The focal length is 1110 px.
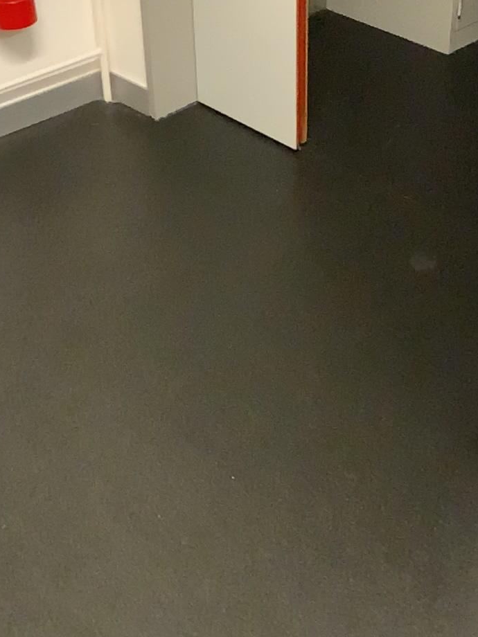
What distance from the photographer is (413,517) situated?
1.82 meters

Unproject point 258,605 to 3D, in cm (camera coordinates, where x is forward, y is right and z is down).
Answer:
(169, 3, 42)

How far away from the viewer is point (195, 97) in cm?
290

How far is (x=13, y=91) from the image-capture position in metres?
2.86

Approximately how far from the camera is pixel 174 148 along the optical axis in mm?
2777

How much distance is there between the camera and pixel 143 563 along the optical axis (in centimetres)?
176

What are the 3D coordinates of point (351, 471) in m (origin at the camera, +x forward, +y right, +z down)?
(1.90, 0.19, 0.25)

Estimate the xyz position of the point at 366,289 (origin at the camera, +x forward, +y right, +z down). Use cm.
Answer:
(229, 26, -6)

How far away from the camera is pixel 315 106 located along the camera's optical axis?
9.60 feet

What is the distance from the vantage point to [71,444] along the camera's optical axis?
197 centimetres

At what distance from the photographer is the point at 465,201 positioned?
2544 millimetres

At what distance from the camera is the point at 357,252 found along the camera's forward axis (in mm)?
2397
